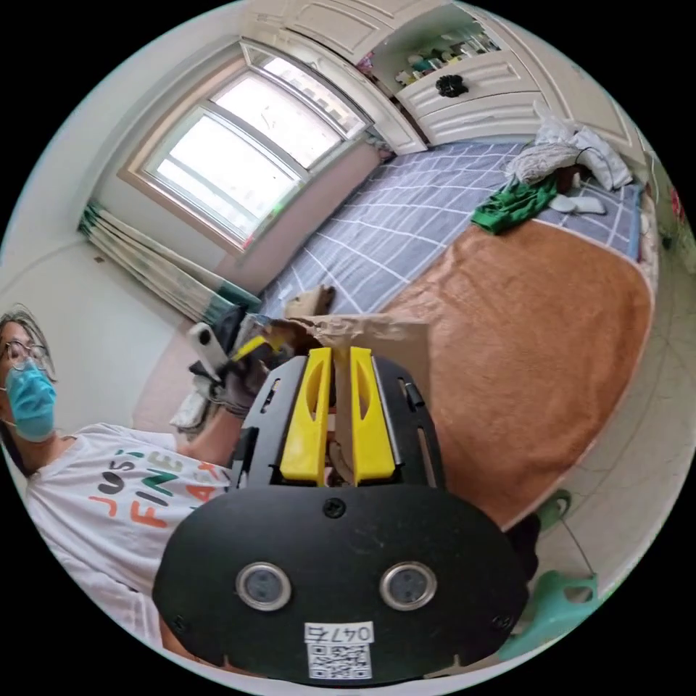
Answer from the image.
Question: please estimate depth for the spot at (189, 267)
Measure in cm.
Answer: ~173.1 centimeters

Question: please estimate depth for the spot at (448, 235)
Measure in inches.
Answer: ~31.0 inches

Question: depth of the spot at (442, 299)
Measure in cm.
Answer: ~67.2 centimeters

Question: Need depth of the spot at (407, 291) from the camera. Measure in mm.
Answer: ~813 millimeters

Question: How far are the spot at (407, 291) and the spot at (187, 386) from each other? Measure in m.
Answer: ~1.897 meters

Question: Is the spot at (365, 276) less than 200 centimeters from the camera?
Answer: Yep

